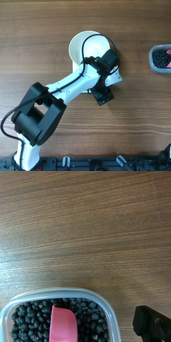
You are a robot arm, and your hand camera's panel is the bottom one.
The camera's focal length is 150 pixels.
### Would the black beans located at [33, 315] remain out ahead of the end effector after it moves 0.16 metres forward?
no

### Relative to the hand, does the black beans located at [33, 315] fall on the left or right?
left

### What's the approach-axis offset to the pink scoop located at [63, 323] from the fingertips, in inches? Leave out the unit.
3

